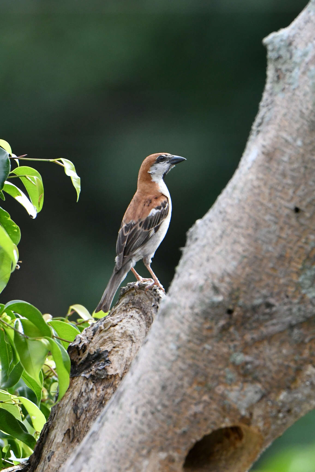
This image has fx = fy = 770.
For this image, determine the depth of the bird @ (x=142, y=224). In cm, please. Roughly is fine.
56
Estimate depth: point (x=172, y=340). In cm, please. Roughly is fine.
31
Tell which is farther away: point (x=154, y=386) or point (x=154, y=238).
point (x=154, y=238)
